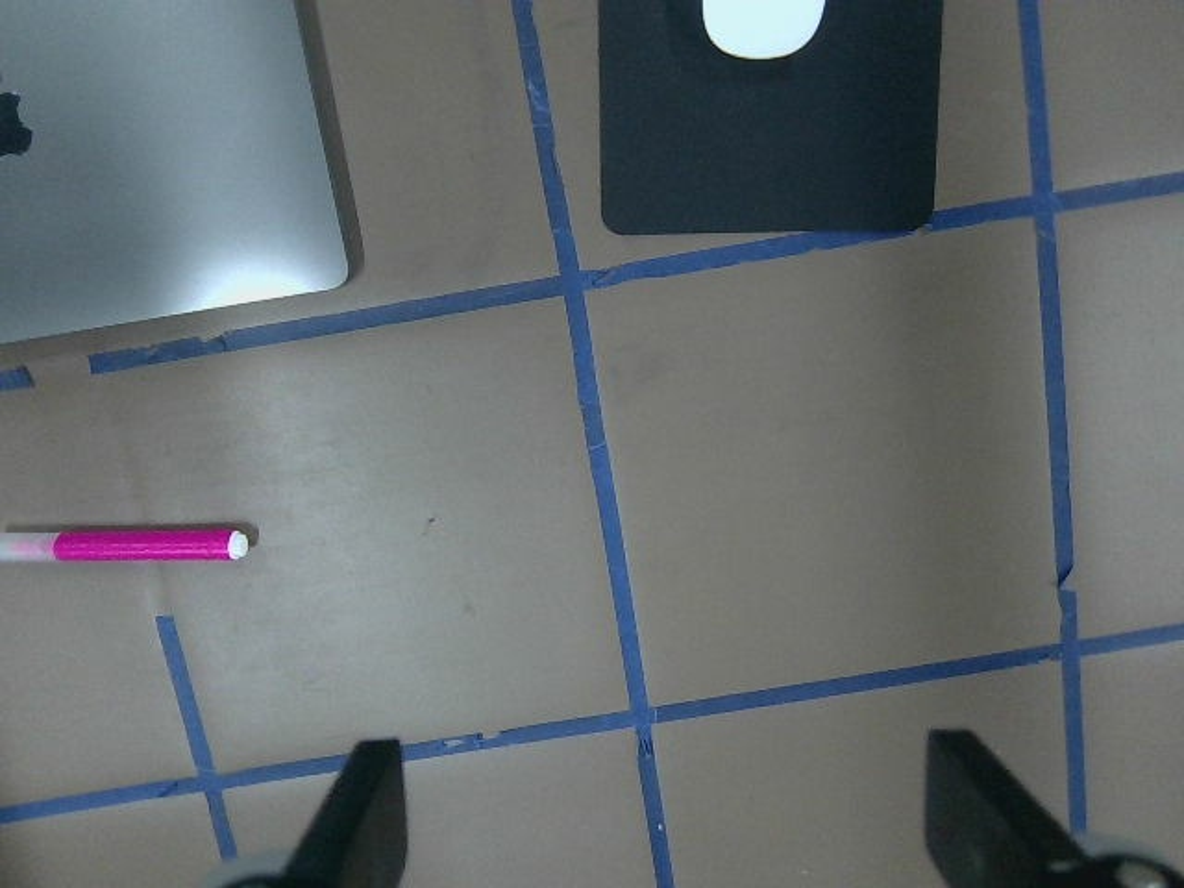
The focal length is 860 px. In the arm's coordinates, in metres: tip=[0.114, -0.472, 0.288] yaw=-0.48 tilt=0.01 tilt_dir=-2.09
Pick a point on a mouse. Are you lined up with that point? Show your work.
Mouse: at (750, 28)
Going straight down, the gripper lands at: (620, 485)
Offset right in the image ~ 0.063 m
Offset up in the image ~ 0.219 m
Image right, in the arm's axes = (cos(yaw), sin(yaw)) = (cos(-0.48), sin(-0.48)) = (0.887, -0.462)
Image up, in the arm's axes = (-sin(yaw), cos(yaw)) = (0.462, 0.887)
Move = offset right * image right + offset up * image up = 0.063 * (0.887, -0.462) + 0.219 * (0.462, 0.887) = (0.157, 0.165) m
New position = tip + move = (0.114, -0.472) + (0.157, 0.165) = (0.271, -0.307) m
Distance to move = sqrt(0.157**2 + 0.165**2) = 0.228 m
Lined up (within 0.02 m)? 0.228 >= 0.02, so no
